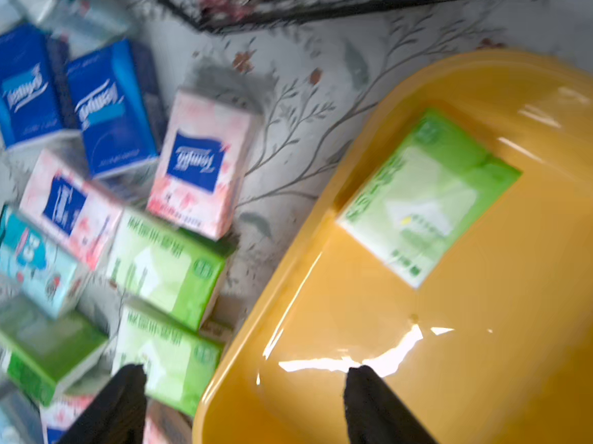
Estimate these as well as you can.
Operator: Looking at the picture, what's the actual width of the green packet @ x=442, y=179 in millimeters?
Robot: 45
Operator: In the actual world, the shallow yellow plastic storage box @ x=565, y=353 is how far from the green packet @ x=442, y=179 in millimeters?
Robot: 121
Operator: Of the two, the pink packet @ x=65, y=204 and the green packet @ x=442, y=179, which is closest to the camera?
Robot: green packet
